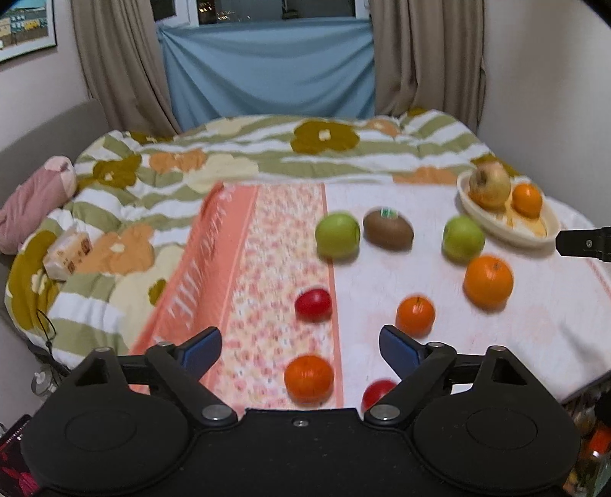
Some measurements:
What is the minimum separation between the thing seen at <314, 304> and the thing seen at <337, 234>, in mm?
55 mm
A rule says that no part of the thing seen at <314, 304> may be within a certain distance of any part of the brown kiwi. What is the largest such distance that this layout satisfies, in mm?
103 mm
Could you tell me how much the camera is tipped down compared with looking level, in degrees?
41°
